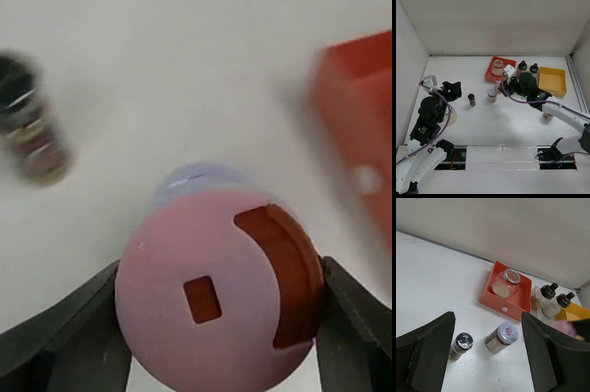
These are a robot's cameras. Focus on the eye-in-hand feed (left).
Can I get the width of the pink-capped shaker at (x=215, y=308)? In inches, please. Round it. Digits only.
2
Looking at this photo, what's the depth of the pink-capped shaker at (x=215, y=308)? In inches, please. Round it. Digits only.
5
